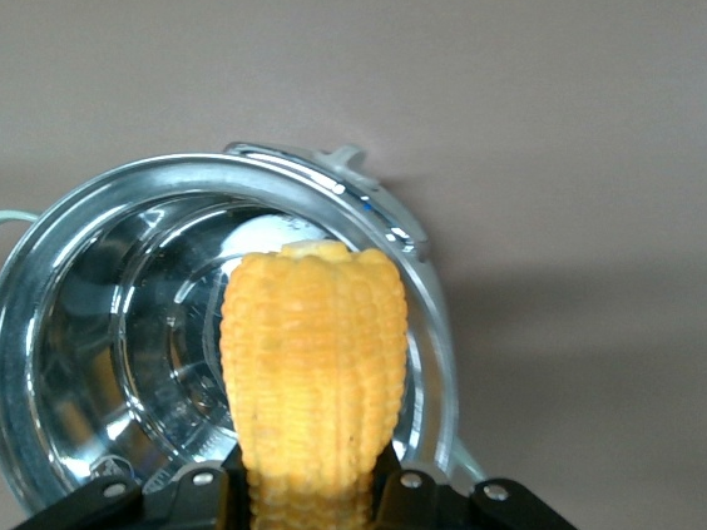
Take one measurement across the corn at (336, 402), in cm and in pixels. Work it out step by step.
True size ≈ 4.3 cm
Edge pixels: (230, 402), (400, 402)
Size in pixels = 400 - 230 = 170 px
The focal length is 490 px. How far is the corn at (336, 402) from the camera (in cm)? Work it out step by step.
Distance from the camera = focal length * true size / size in pixels = 490 * 4.3 / 170 = 12.4 cm
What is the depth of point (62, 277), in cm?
24.9
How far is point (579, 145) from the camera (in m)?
0.327
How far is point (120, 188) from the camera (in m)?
0.227
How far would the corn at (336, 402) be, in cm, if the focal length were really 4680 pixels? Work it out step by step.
Distance from the camera = focal length * true size / size in pixels = 4680 * 4.3 / 170 = 118.4 cm
